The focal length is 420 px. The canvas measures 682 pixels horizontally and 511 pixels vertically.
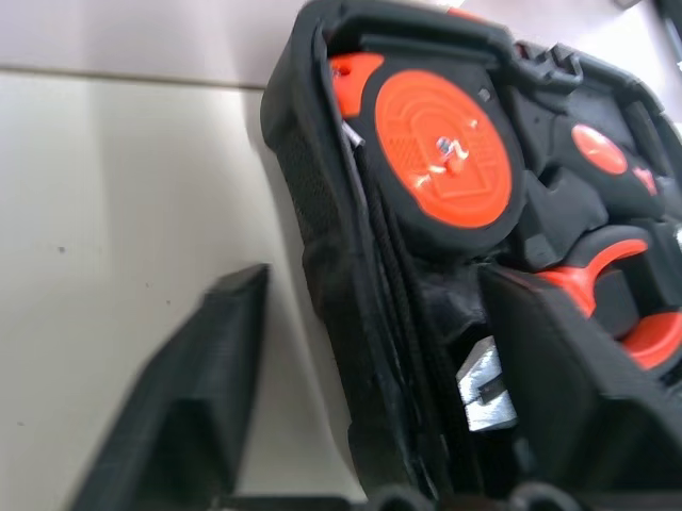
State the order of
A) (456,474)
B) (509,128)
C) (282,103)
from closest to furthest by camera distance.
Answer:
(456,474) → (282,103) → (509,128)

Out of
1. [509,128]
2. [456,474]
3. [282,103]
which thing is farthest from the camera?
[509,128]

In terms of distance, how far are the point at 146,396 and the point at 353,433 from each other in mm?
45

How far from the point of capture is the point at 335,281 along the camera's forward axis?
0.292 feet

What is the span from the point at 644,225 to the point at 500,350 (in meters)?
0.129

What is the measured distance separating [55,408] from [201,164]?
0.203 feet

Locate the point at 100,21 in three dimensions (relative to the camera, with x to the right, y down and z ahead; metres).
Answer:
(-0.060, -0.059, 0.104)

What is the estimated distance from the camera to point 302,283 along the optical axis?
0.354 ft

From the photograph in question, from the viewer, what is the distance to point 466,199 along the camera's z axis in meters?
0.106

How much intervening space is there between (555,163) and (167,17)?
0.435 ft

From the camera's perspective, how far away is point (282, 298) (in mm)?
104

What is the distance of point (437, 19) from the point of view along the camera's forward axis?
0.126m

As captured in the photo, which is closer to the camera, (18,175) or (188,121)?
(18,175)

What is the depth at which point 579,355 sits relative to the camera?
67 mm

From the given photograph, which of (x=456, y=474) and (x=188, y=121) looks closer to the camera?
(x=456, y=474)

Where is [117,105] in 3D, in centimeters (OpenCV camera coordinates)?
(-5.3, -3.6, 10.0)

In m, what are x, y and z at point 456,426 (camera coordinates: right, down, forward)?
(0.022, 0.032, 0.078)

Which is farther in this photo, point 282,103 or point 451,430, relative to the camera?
point 282,103

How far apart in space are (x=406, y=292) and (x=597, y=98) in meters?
0.187

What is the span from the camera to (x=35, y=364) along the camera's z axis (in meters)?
0.076

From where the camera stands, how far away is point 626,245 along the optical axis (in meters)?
0.152

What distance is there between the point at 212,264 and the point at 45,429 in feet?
0.144

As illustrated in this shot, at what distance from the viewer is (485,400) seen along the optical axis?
0.095 m
